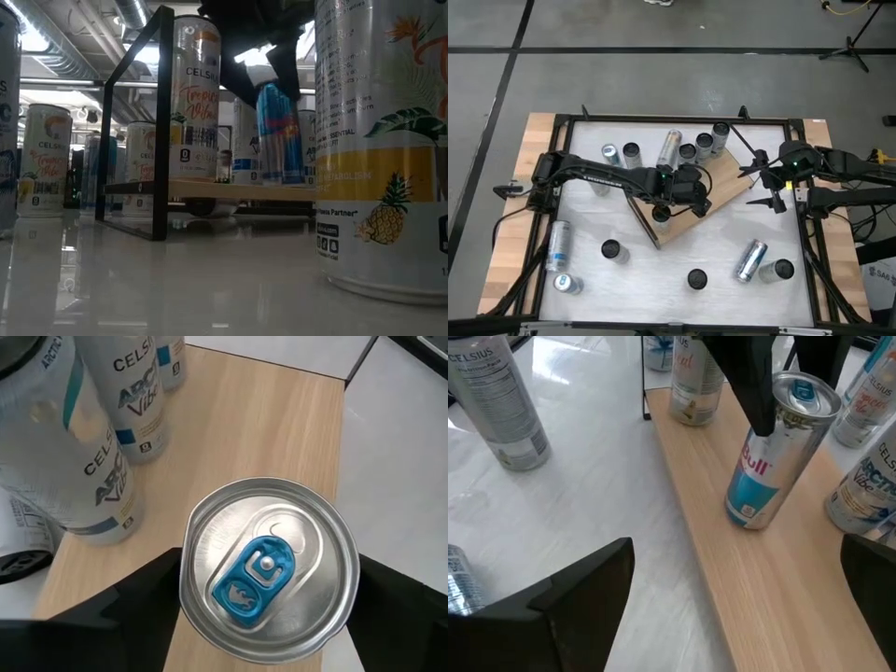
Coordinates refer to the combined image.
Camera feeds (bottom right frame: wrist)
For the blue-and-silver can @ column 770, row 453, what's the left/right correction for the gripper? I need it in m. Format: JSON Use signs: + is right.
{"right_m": 0.031}
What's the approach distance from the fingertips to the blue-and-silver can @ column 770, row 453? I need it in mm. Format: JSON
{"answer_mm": 109}
